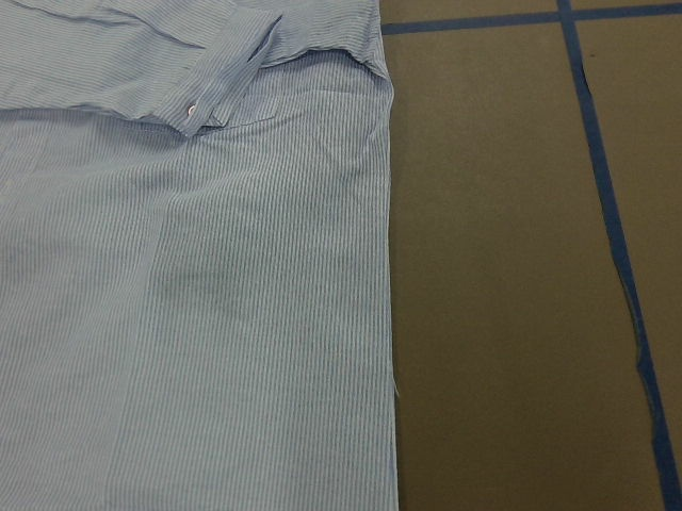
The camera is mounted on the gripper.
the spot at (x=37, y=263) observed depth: 32.1 centimetres
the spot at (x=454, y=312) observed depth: 29.6 centimetres
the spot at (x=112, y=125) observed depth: 35.7 centimetres
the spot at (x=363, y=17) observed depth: 36.3 centimetres
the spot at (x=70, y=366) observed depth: 29.7 centimetres
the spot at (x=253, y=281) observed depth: 30.8 centimetres
